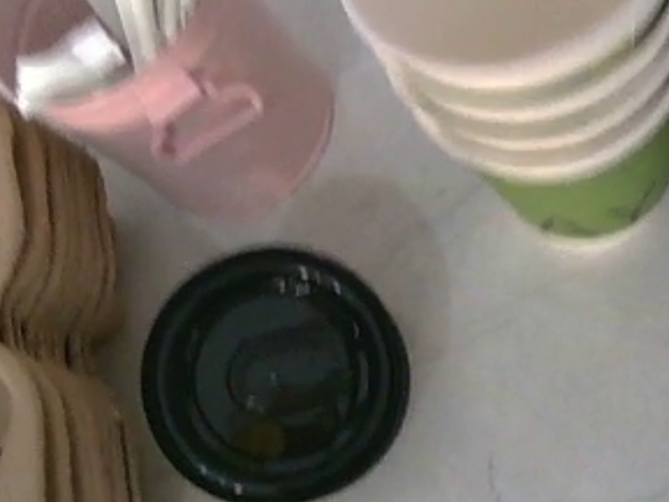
Q1. What's the actual width across the black lid at [276, 378]?
A1. About 3.5 inches

